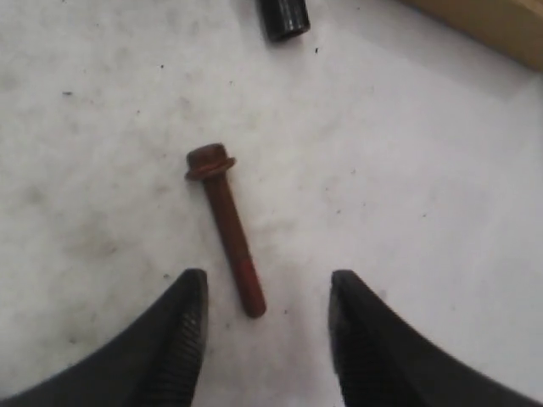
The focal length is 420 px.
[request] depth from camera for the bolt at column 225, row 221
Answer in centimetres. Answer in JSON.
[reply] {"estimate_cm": 17}
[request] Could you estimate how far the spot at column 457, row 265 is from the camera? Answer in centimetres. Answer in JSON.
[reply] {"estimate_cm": 22}
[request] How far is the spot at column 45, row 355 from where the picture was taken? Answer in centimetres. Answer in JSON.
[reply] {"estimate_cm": 15}
